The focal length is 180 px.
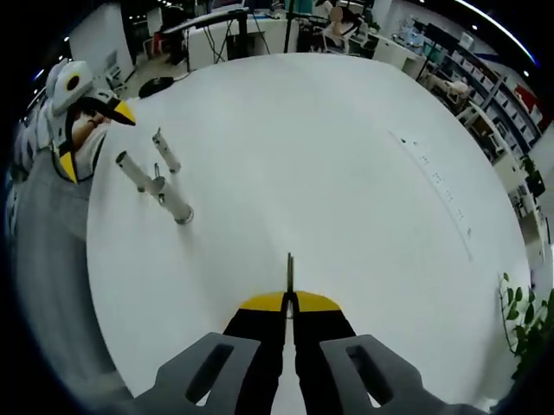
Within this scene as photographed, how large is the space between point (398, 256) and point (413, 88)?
71.0cm

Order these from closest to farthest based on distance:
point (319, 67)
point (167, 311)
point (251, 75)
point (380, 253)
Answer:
point (167, 311), point (380, 253), point (251, 75), point (319, 67)

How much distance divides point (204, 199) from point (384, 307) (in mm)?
240

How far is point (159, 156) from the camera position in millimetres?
224

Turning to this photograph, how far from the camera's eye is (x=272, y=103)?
0.288 m

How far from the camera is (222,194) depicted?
20.4 centimetres

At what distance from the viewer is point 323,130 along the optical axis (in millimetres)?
264

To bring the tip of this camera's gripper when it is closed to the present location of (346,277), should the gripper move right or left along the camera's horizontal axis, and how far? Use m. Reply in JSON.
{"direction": "right", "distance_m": 0.059}

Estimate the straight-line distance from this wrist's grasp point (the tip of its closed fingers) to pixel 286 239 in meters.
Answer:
0.070

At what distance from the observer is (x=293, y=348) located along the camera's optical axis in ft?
0.461

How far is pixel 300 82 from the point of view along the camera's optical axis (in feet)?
1.104

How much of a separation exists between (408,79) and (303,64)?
1.808ft

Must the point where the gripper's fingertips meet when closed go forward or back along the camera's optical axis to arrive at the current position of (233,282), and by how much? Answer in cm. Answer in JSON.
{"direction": "forward", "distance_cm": 4.0}

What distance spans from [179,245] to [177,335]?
10.2 cm

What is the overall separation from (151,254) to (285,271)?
0.155 meters

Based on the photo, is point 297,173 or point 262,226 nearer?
point 262,226

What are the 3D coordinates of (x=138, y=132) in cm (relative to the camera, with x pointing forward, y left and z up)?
(24.9, 29.3, 15.7)

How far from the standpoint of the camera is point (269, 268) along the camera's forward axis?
174mm

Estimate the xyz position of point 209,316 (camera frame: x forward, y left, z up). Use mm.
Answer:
(148, 74, -103)

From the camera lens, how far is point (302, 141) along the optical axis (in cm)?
24.9

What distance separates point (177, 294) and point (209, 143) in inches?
8.06

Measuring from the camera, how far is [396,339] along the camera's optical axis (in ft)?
0.471

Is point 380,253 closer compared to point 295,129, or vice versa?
point 380,253

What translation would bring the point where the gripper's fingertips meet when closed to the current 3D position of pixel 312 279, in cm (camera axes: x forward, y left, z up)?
(4.7, -2.3, -0.6)

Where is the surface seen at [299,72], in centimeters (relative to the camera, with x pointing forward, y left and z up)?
(36.6, -3.6, 35.4)

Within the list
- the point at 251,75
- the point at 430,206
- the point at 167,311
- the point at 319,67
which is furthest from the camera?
the point at 319,67

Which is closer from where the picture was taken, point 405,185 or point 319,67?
point 405,185
